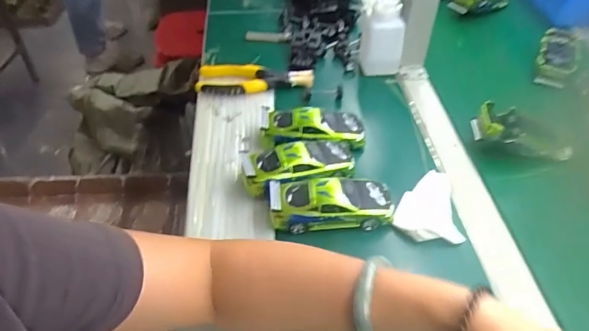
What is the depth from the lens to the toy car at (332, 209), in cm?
48.1
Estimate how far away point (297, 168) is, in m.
0.502
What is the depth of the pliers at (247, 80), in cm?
66.9
